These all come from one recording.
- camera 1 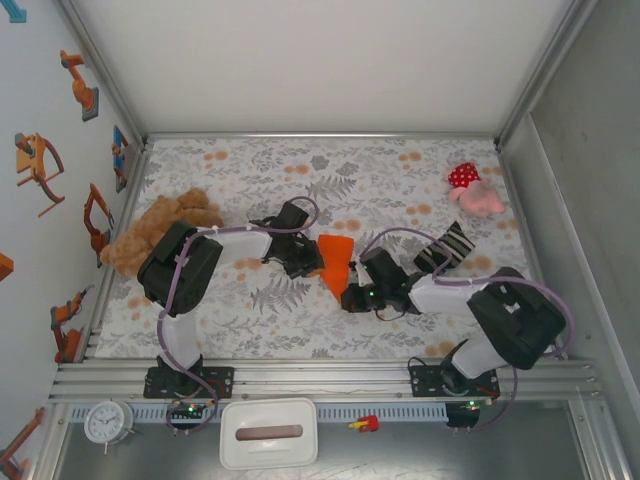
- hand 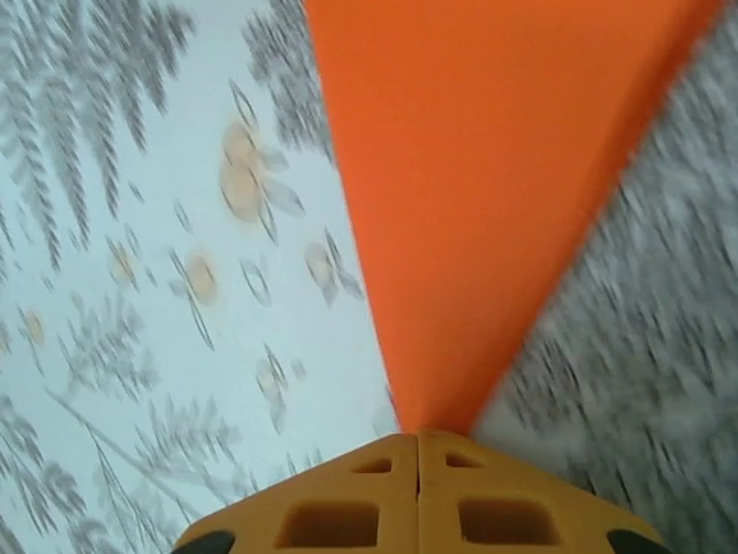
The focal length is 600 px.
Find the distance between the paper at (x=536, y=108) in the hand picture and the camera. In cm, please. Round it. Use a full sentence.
Seen from the camera, the paper at (x=536, y=108) in the hand picture lies at a depth of 7 centimetres.
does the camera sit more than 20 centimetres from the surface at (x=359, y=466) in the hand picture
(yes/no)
No
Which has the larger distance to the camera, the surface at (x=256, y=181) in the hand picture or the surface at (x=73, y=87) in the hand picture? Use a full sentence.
Of the surface at (x=256, y=181) in the hand picture and the surface at (x=73, y=87) in the hand picture, the one farther from the camera is the surface at (x=73, y=87) in the hand picture.
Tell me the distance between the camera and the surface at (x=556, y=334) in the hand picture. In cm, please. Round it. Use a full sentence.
The depth at the surface at (x=556, y=334) in the hand picture is 8 centimetres.
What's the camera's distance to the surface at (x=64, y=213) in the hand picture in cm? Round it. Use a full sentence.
The camera is separated from the surface at (x=64, y=213) in the hand picture by 17 centimetres.
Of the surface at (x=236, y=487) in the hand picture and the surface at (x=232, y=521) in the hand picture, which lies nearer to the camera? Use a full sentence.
Of the two, the surface at (x=236, y=487) in the hand picture and the surface at (x=232, y=521) in the hand picture, the one nearest the camera is the surface at (x=232, y=521) in the hand picture.
